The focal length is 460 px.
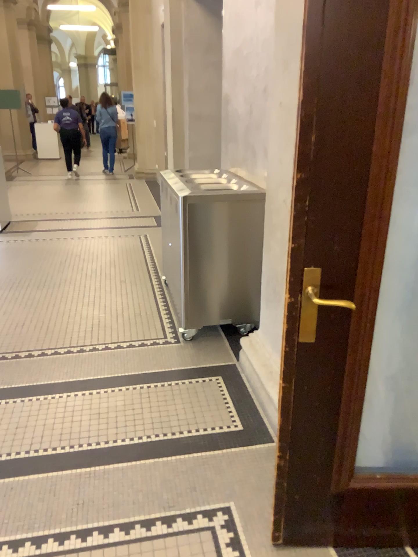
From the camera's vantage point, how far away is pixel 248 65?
315 centimetres

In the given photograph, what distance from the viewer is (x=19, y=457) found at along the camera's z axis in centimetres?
210

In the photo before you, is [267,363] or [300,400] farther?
[267,363]

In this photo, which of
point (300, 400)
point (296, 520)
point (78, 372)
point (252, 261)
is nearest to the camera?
point (300, 400)

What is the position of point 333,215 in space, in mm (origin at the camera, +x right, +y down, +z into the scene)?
(335, -167, 1254)

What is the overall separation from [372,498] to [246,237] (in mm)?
1684

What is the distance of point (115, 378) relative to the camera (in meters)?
2.71

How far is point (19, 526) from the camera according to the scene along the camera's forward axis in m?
1.75

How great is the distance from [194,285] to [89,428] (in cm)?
109

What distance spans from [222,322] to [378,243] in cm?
195

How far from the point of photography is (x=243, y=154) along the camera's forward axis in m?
3.32

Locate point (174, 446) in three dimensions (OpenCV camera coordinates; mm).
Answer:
(-169, 802, 2188)

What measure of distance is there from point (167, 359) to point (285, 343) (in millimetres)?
1649

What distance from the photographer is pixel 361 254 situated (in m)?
1.28

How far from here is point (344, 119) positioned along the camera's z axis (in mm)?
1169

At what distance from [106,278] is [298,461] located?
3045mm

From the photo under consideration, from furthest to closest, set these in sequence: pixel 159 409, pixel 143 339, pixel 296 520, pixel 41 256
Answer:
pixel 41 256 > pixel 143 339 > pixel 159 409 > pixel 296 520

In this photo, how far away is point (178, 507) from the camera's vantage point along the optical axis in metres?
1.85

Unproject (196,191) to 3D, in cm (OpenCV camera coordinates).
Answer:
(-9, -52, 283)

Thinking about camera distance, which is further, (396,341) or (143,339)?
(143,339)

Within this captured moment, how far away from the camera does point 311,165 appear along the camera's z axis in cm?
120

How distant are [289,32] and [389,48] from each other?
0.99 m

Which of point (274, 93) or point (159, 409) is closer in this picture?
point (274, 93)
